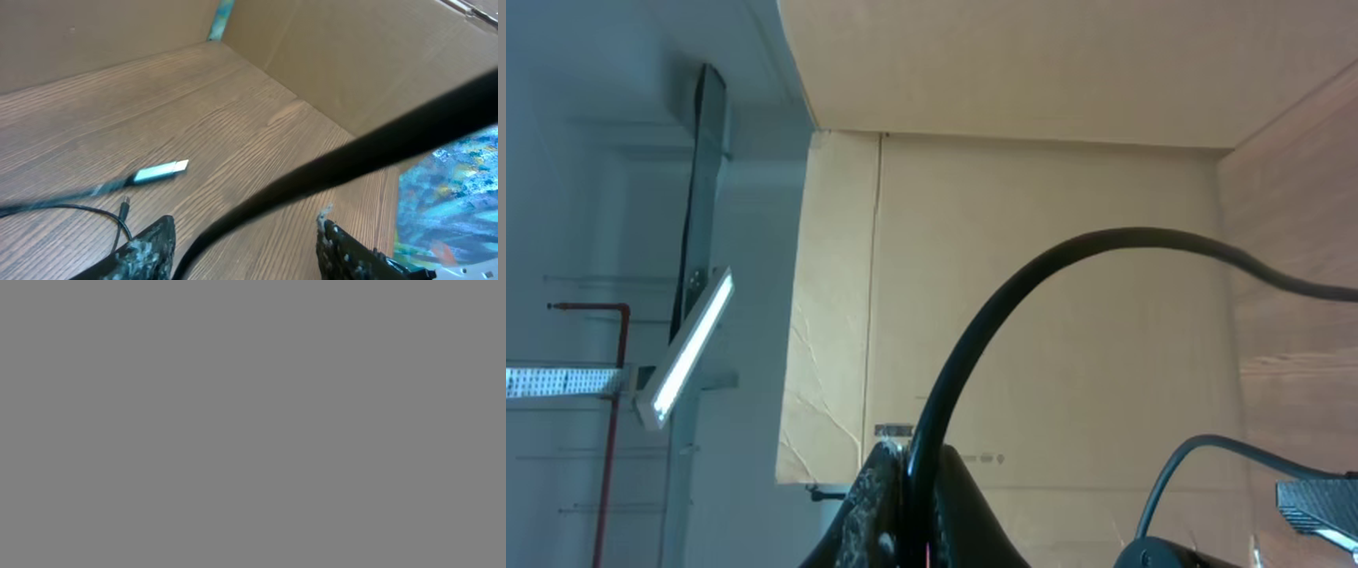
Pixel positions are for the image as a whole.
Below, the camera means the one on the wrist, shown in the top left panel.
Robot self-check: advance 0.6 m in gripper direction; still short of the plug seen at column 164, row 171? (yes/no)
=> no
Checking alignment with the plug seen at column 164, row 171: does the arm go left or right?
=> left
